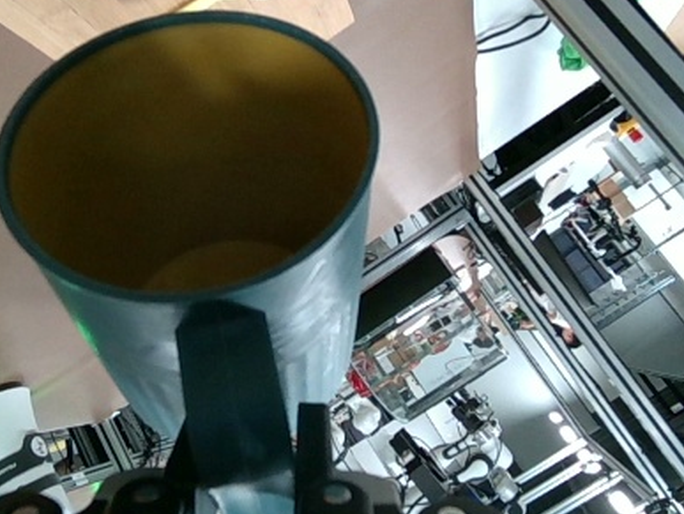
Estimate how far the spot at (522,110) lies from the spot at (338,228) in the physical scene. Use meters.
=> 1.478 metres
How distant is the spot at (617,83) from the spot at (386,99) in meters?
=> 0.524 metres
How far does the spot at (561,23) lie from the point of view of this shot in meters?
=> 0.536 metres
